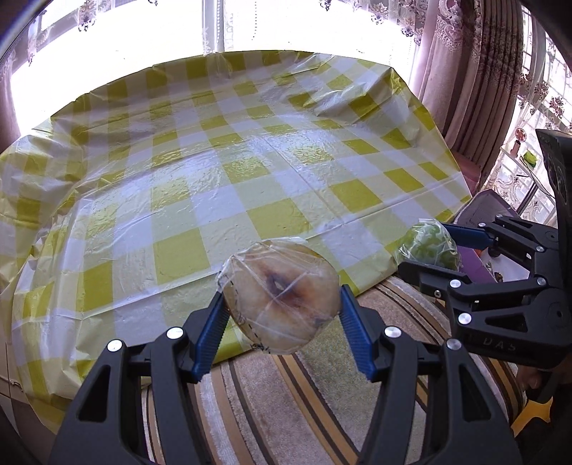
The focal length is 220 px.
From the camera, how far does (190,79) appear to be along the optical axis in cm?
43.6

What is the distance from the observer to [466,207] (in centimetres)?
27.3

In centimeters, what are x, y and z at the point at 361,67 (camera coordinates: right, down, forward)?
(19.3, -42.3, 41.0)

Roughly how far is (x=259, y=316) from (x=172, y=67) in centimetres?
62.8

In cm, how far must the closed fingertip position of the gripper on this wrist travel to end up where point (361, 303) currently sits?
8.8

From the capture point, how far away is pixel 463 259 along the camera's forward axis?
0.229 m

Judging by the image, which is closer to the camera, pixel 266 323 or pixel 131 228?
pixel 266 323

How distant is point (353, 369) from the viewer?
0.410 ft

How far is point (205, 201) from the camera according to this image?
0.839ft

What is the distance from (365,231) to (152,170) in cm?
33.1

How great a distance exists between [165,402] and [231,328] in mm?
126

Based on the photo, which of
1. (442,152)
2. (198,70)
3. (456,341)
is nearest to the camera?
(456,341)

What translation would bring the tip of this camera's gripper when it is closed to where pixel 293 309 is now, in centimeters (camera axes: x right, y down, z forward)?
(0.4, 0.1, -2.9)

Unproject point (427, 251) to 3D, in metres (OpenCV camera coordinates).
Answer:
(0.099, 0.011, 0.129)

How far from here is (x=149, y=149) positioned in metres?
0.357

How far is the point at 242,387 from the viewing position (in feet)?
0.408

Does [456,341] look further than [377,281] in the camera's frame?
No

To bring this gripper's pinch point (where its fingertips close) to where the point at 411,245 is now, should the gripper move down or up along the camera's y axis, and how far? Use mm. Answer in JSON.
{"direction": "up", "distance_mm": 28}

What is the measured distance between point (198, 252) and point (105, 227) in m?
0.157

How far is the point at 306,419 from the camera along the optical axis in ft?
0.323

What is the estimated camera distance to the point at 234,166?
30.6 cm

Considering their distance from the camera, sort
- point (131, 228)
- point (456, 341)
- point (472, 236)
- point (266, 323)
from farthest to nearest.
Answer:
point (131, 228) > point (472, 236) > point (266, 323) > point (456, 341)

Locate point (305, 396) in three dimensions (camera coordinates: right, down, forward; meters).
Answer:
(0.013, 0.103, 0.113)

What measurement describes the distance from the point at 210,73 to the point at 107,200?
44.0cm

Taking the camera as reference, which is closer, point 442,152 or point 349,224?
point 349,224

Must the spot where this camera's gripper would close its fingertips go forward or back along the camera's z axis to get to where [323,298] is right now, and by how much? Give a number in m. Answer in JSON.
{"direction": "back", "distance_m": 0.023}

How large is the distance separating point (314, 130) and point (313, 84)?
20.0cm
